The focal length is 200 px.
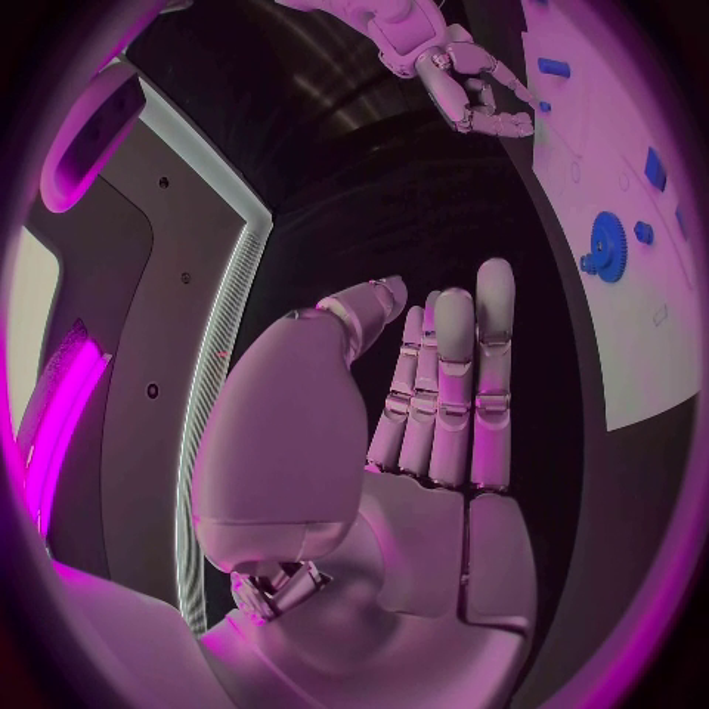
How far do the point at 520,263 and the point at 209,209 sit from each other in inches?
79.21

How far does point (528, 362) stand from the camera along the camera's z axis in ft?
1.510

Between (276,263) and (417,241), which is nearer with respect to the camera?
(417,241)

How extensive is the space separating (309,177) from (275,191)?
404 mm

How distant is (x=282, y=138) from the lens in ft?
3.859

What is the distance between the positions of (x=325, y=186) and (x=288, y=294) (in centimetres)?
81.7

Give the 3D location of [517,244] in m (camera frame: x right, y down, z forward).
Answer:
(0.628, -0.345, 0.590)

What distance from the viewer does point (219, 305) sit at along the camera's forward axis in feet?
4.473

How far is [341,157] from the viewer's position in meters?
1.286

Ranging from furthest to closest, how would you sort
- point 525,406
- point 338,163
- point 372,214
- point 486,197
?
point 338,163
point 372,214
point 486,197
point 525,406

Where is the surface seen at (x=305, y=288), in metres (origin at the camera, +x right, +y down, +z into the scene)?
(-0.306, -0.310, 1.132)

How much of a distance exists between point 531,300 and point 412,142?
45.48 inches

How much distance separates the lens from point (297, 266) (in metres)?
1.242

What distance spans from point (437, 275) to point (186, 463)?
5.891 ft

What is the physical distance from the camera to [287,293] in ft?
3.987

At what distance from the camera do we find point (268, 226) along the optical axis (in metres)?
1.741

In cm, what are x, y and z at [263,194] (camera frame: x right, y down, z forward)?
(-94.3, -129.6, 165.1)

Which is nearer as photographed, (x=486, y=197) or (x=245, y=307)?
(x=486, y=197)

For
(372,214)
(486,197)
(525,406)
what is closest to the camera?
(525,406)

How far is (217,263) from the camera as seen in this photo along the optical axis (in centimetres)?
133.0

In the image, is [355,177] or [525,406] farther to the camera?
[355,177]

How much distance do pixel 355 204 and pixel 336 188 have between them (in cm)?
33.3

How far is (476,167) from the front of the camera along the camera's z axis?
76.1 centimetres
